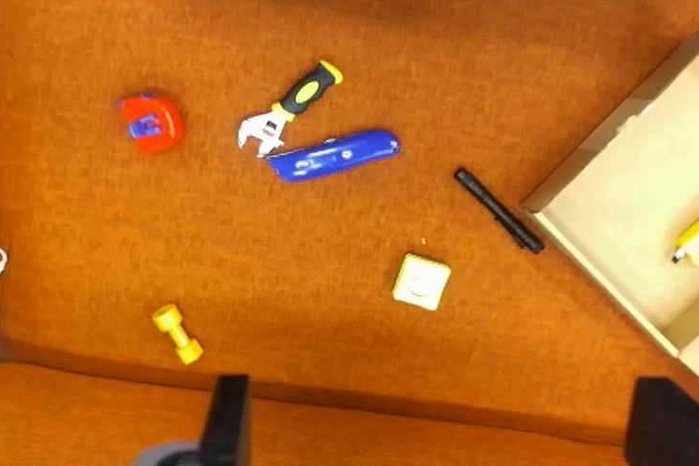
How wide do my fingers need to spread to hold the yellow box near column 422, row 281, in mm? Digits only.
57
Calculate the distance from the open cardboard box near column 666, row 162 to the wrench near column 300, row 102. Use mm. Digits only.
405
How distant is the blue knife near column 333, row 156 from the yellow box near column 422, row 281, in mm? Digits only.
173
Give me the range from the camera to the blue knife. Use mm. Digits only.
749
